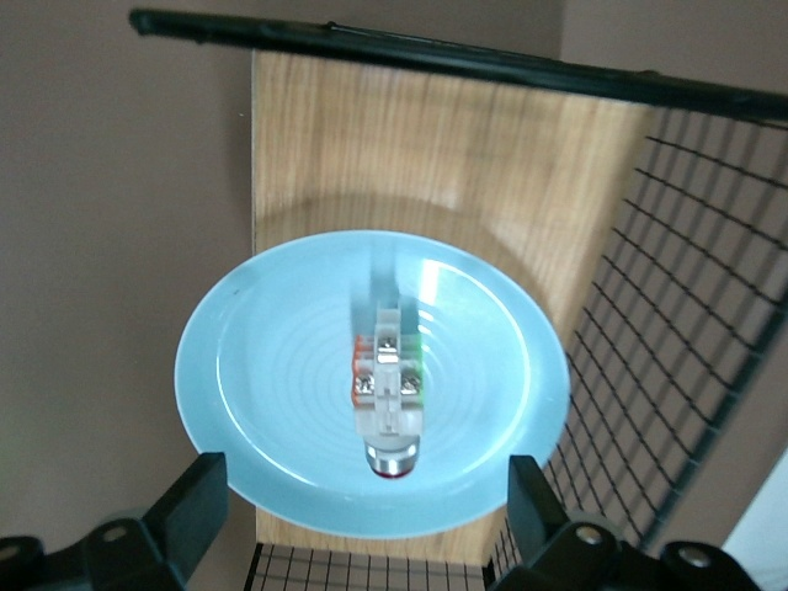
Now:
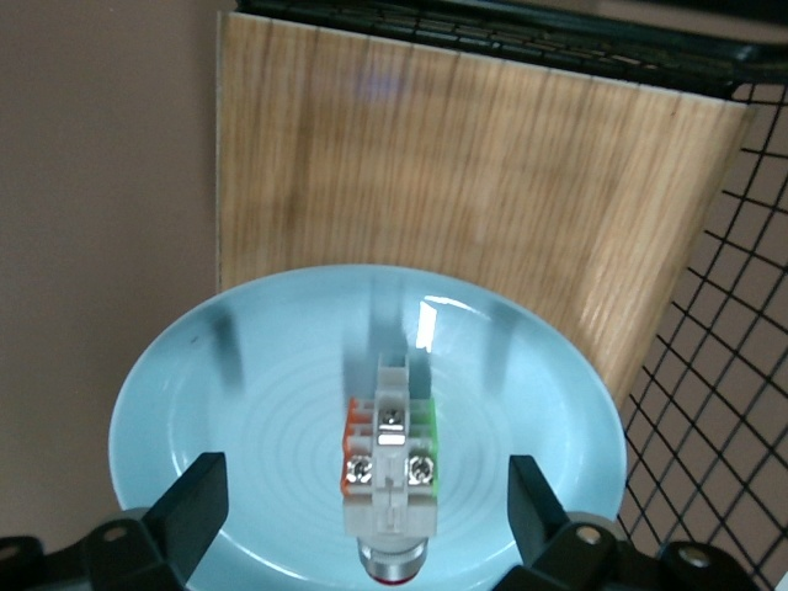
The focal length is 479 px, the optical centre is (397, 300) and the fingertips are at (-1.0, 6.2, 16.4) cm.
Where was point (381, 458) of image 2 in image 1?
[380, 373]
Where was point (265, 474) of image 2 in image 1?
[292, 400]
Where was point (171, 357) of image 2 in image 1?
[219, 306]
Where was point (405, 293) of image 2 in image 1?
[397, 253]
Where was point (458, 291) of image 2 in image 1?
[438, 250]
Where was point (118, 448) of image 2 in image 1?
[181, 381]
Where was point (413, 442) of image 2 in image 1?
[404, 363]
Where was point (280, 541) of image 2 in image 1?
[305, 457]
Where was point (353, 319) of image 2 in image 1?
[358, 274]
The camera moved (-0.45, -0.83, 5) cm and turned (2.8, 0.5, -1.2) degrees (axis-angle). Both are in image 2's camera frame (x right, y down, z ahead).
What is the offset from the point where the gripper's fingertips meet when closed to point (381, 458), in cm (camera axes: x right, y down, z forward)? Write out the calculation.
Match in image 1: (380, 373)
Lens distortion: small
Corrected for the turn = (380, 373) rotated by (-2.8, -0.5, 1.2) degrees = (374, 397)
Shift in y = 397 - 458 = -61 px
Pixels from centre = 397 - 300 = 97 px
Depth = (focal length * move down - pixels from centre * move ahead) / shift = (479 * (-0.83) - 97 * 5) / (-61) = (-397.57 - 485) / (-61) = -882.57 / (-61) = 14.5 cm
Right of the camera = (x - centre x) * depth / focal length = (381 - 397) * 14.5 / 479 = -0.5 cm
Down from the camera = (y - centre y) * depth / focal length = (458 - 300) * 14.5 / 479 = 4.8 cm
Offset = (right, down, depth) - fingertips = (-0.5, 4.8, 14.5) - (-1.0, 6.2, 16.4) = (0.5, -1.4, -1.9) cm
Between the fingers? maybe
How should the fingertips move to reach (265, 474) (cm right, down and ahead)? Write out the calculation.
Match in image 1: (292, 400)
Lens distortion: small
Corrected for the turn = (292, 400) rotated by (-2.8, -0.5, 1.2) degrees = (284, 423)
Shift in y = 423 - 474 = -51 px
Pixels from centre = 423 - 300 = 123 px
Depth = (focal length * move down - pixels from centre * move ahead) / shift = (479 * (-0.83) - 123 * 5) / (-51) = (-397.57 - 615) / (-51) = -1012.57 / (-51) = 19.9 cm
Right of the camera = (x - centre x) * depth / focal length = (265 - 397) * 19.9 / 479 = -5.5 cm
Down from the camera = (y - centre y) * depth / focal length = (474 - 300) * 19.9 / 479 = 7.2 cm
Offset = (right, down, depth) - fingertips = (-5.5, 7.2, 19.9) - (-1.0, 6.2, 16.4) = (-4.5, 1.0, 3.5) cm
Between the fingers? no
